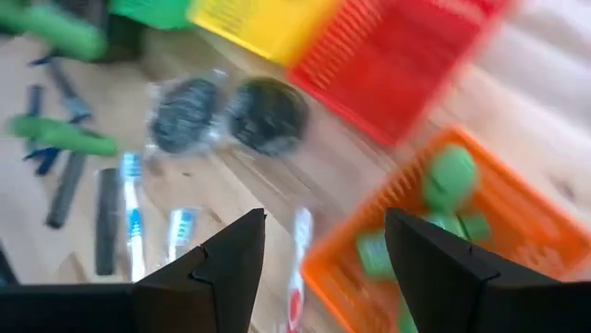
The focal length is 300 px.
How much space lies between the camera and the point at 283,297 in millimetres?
280

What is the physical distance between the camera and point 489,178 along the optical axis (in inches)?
8.21

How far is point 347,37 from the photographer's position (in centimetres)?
27.5

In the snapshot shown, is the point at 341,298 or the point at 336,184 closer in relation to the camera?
the point at 341,298

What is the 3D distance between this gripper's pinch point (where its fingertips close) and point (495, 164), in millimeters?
145

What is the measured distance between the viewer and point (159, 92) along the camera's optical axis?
0.37m

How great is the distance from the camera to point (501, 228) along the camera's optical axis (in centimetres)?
23.0

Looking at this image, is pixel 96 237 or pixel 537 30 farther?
pixel 96 237

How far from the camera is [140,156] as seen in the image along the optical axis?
1.182 ft

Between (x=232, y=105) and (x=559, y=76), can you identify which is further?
(x=232, y=105)

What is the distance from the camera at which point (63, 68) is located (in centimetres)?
43.2

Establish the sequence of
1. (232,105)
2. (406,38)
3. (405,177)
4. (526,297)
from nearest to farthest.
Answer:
(526,297)
(405,177)
(406,38)
(232,105)

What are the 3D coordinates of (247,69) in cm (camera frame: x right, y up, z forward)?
(-6.0, 10.8, 33.0)

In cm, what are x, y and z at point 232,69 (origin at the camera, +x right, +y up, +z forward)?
(-7.8, 11.0, 33.7)

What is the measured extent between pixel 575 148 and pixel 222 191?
0.31 metres

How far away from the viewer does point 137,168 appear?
353mm

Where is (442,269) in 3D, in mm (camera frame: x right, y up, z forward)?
(34, -24, 71)

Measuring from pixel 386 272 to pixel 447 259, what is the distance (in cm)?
18.6

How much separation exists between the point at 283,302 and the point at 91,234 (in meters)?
0.26

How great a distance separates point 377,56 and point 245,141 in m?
0.15

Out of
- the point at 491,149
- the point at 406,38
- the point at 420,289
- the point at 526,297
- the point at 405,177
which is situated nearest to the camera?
the point at 526,297

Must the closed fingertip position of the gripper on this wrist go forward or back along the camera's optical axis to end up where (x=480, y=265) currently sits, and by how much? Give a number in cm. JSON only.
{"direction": "back", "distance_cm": 4.5}

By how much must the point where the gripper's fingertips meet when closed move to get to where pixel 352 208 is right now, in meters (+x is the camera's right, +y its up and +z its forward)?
(0.036, -0.019, 0.163)

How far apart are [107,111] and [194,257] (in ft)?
1.34

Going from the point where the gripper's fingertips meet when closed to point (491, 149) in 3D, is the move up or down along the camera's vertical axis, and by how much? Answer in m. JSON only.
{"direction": "up", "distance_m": 0.033}

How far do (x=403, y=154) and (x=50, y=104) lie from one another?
0.49m

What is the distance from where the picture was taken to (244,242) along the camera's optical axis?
7.7 cm
